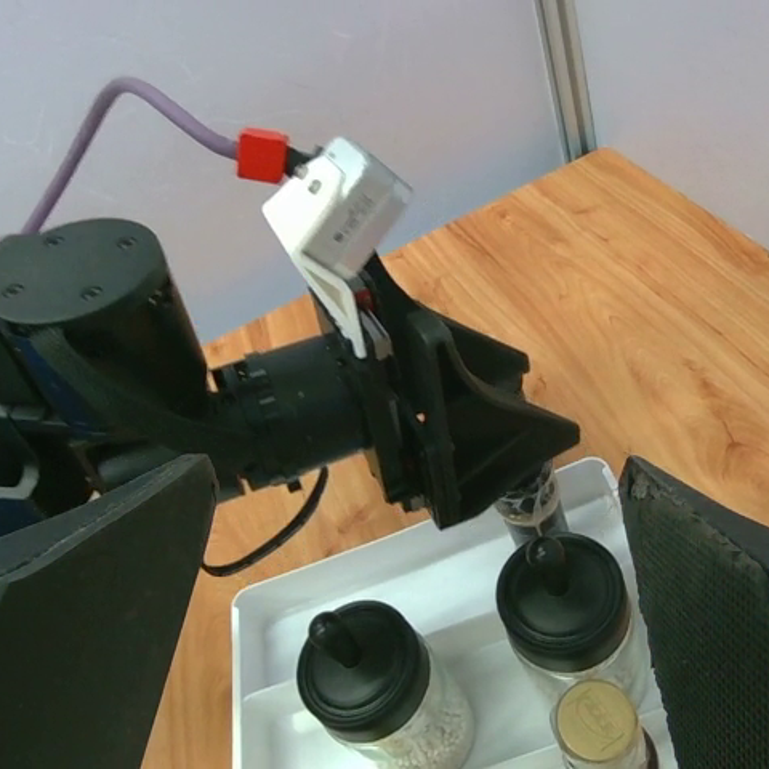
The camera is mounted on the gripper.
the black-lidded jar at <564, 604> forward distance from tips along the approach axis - 0.05 meters
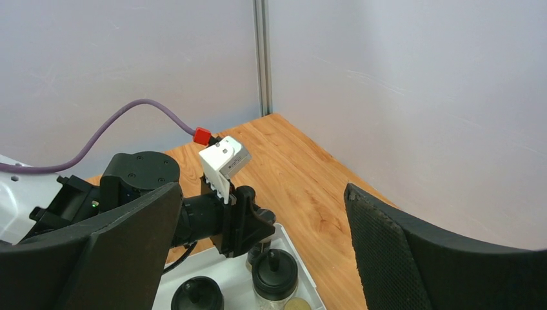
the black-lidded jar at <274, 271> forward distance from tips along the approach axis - 0.03 meters
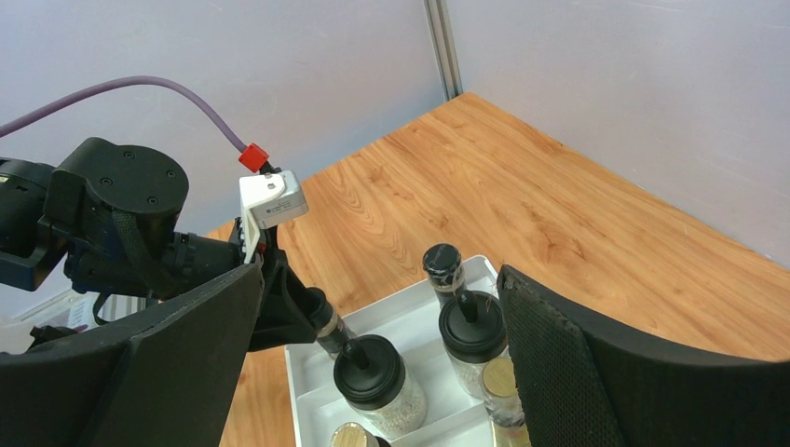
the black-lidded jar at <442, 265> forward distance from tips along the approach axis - 0.15 meters
